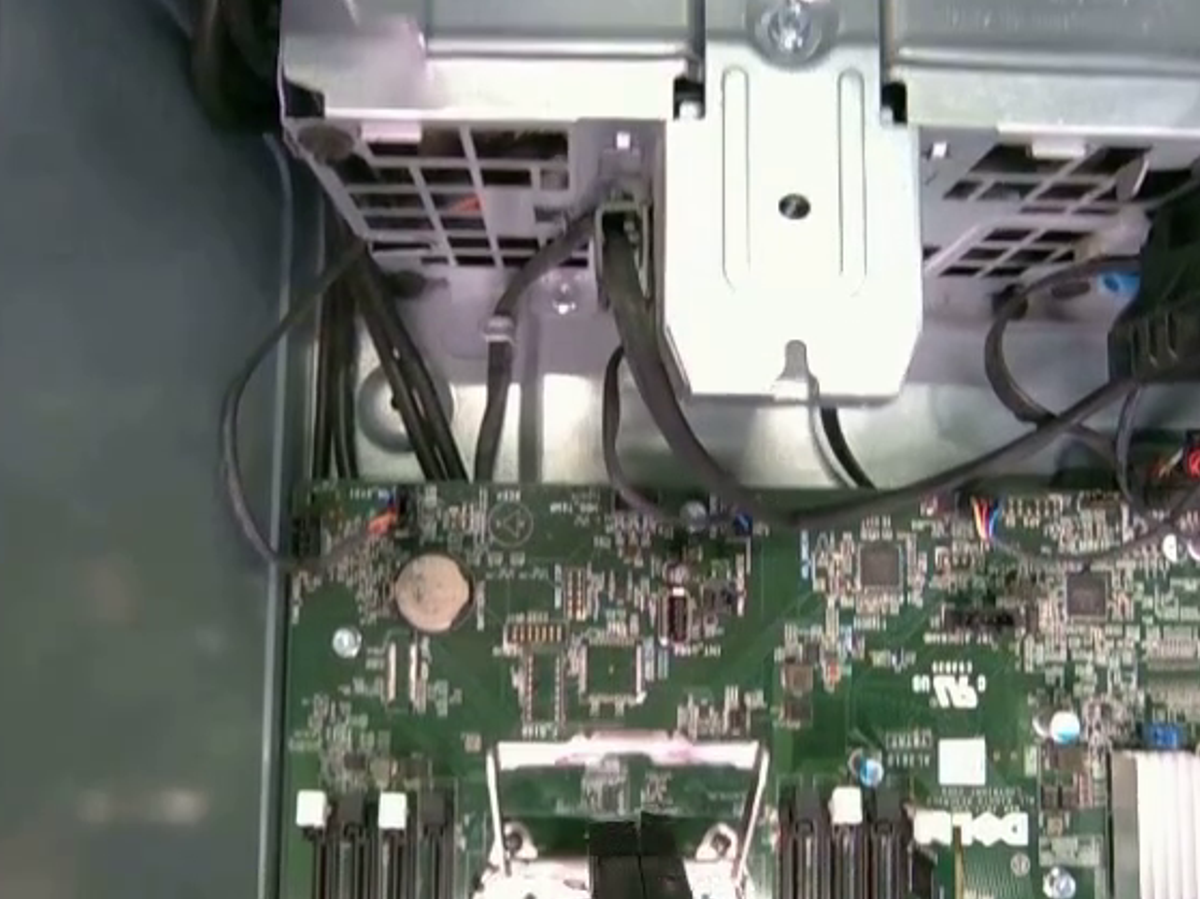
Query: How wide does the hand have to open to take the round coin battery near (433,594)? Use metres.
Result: 0.020 metres.
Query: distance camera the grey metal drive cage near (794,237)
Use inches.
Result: 6.2 inches.
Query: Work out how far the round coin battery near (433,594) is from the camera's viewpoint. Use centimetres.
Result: 22.8 centimetres.
